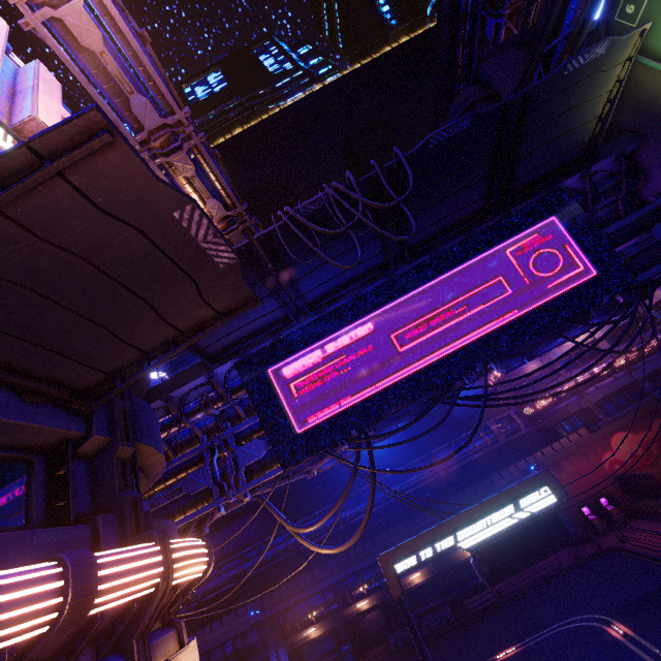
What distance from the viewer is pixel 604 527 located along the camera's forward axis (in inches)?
997

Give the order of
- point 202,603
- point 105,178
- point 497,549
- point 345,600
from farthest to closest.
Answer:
point 202,603 → point 345,600 → point 497,549 → point 105,178

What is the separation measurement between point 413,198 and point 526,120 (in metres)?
3.99

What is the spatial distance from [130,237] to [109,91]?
1186 cm

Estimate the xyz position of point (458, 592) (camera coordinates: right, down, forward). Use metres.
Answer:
(10.25, 21.03, 26.55)

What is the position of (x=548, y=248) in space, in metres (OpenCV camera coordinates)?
(7.97, -2.99, 12.05)

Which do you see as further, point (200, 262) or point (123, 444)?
point (123, 444)

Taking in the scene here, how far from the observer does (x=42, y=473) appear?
19.5 ft

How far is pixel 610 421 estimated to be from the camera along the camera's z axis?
28906 millimetres

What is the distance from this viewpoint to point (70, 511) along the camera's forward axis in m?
5.66

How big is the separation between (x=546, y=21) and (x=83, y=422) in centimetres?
1946

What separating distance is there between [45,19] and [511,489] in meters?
19.3

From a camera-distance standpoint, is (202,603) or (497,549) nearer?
(497,549)

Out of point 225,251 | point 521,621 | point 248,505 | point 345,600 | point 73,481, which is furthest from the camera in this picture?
point 248,505

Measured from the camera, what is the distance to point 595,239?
11.9 meters

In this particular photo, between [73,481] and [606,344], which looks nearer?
[73,481]

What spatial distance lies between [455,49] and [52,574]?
53136 mm

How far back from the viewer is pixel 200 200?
55.3 ft

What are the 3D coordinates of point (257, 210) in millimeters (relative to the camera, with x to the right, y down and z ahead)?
(-15381, -25416, 69812)

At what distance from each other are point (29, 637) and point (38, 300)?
13.8ft

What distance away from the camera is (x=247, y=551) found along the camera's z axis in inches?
1196

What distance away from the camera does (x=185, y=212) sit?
4688 mm

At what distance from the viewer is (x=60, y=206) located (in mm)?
4035
